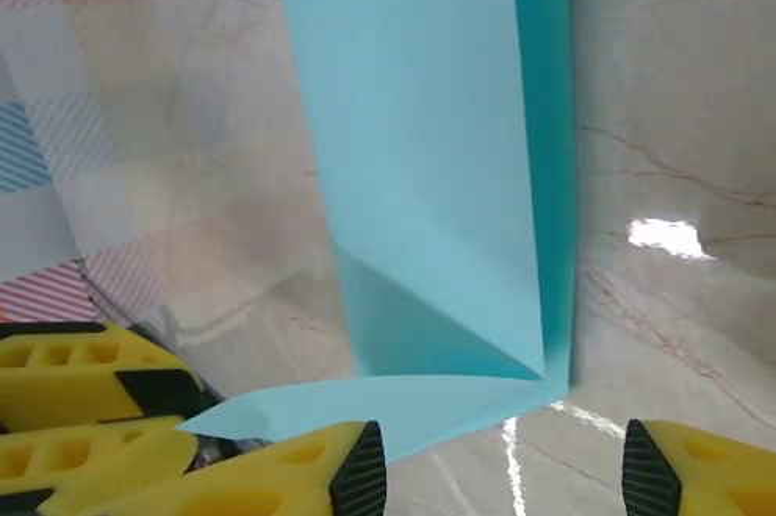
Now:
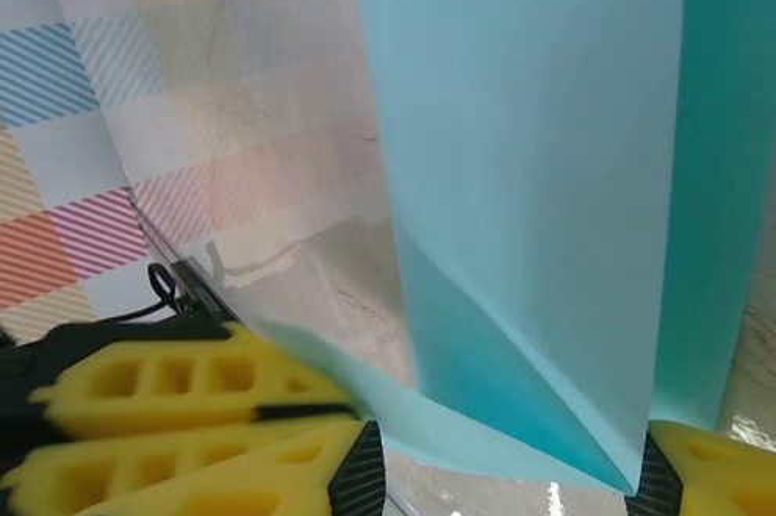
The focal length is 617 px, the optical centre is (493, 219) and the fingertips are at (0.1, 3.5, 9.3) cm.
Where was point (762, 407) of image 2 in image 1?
[599, 331]
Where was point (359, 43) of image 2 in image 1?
[298, 98]
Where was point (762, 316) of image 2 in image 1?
[588, 260]
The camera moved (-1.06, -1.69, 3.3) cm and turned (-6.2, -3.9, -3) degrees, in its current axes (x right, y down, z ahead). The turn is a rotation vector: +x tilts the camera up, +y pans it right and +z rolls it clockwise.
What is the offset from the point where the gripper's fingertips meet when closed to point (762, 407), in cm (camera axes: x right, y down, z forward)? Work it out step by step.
Match in image 1: (599, 331)
Lens distortion: small
With the camera's turn undone = (599, 331) rotated by (6.2, 3.9, 3) degrees = (637, 271)
Shift in y = 271 - 407 = -136 px
Pixels from centre = 271 - 219 = 52 px
Depth = (focal length · move down - pixels from centre · move ahead) / shift = (617 · (-1.69) - 52 · 3.3) / (-136) = (-1042.73 - 171.6) / (-136) = -1214.33 / (-136) = 8.9 cm
Right of the camera = (x - centre x) · depth / focal length = (762 - 493) · 8.9 / 617 = 3.9 cm
Down from the camera = (y - centre y) · depth / focal length = (407 - 219) · 8.9 / 617 = 2.7 cm
From the fingertips = (right, down, depth) - fingertips = (3.9, 2.7, 8.9) - (0.1, 3.5, 9.3) = (3.8, -0.8, -0.4) cm
Would the fingertips close on that exact spot? maybe
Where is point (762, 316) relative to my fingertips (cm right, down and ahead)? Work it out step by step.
Match in image 1: (588, 260)
Lens distortion: small
With the camera's turn undone = (588, 260) rotated by (6.2, 3.9, 3) degrees = (631, 199)
Shift in x = 631 - 762 = -131 px
Pixels from centre = 631 - 493 = 138 px
Depth = (focal length · move right - pixels from centre · move ahead) / shift = (617 · (-1.06) - 138 · 3.3) / (-131) = (-654.02 - 455.4) / (-131) = -1109.42 / (-131) = 8.5 cm
Right of the camera = (x - centre x) · depth / focal length = (762 - 493) · 8.5 / 617 = 3.7 cm
Down from the camera = (y - centre y) · depth / focal length = (316 - 219) · 8.5 / 617 = 1.3 cm
From the fingertips = (right, down, depth) - fingertips = (3.7, 1.3, 8.5) - (0.1, 3.5, 9.3) = (3.6, -2.2, -0.8) cm
Would the fingertips close on that exact spot? no
